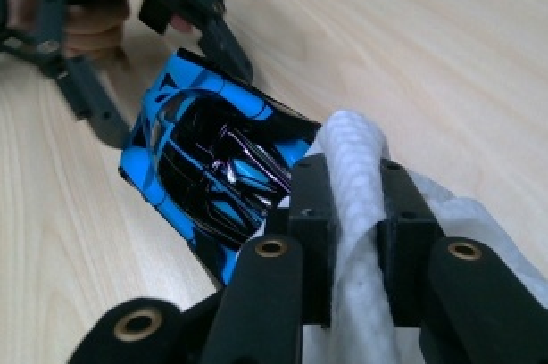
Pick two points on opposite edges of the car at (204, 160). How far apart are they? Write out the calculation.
True size ≈ 6.2 cm
Endpoints: (166, 216), (254, 88)
Apparent size = √((254 - 166)² + (216 - 88)²) = 155 px
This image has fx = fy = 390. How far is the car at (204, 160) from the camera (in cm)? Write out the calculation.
Distance from the camera = focal length · true size / apparent size = 390 · 6.2 / 155 = 15.6 cm
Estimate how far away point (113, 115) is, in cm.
16.7
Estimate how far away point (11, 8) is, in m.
0.166
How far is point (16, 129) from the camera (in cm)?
25.1
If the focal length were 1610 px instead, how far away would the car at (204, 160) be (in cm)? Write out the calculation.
Distance from the camera = focal length · true size / apparent size = 1610 · 6.2 / 155 = 64.4 cm
